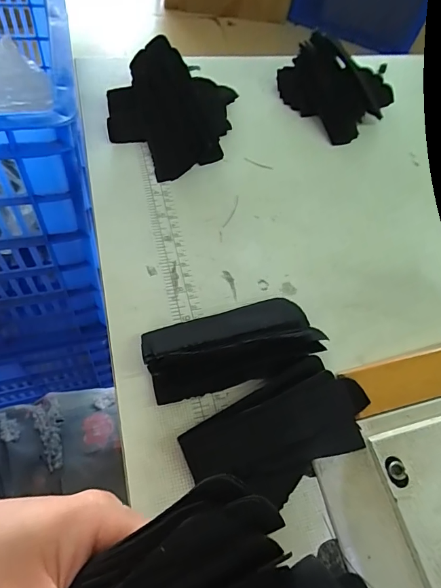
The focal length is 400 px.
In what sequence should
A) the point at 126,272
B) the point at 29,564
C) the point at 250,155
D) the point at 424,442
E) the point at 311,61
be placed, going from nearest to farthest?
the point at 29,564 < the point at 424,442 < the point at 126,272 < the point at 250,155 < the point at 311,61

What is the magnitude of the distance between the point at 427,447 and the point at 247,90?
39.3cm

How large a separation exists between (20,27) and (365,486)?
1.03 m

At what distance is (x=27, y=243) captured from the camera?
17.55 inches

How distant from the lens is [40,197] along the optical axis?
397 mm

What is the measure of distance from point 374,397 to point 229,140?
275 mm

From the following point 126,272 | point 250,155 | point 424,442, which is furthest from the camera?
point 250,155

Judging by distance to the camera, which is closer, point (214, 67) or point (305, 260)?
point (305, 260)

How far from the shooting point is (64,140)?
34.8 cm

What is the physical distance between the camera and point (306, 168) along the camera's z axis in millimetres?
403

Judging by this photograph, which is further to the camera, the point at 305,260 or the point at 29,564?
the point at 305,260

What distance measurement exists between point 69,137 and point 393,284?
0.998 feet

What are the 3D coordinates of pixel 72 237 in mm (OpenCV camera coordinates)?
(-167, -64, 455)

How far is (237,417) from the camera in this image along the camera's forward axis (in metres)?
0.25

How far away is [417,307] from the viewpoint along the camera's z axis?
1.085ft

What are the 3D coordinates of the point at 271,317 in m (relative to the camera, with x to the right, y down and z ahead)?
(0.036, 0.017, 0.286)

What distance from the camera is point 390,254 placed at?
363 mm

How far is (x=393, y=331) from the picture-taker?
1.029ft

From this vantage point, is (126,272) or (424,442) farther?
(126,272)

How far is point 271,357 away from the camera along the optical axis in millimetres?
267

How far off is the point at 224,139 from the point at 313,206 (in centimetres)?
11.0

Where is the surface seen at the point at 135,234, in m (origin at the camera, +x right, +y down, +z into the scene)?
(-0.071, -0.049, 0.334)

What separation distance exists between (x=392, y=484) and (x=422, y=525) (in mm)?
25
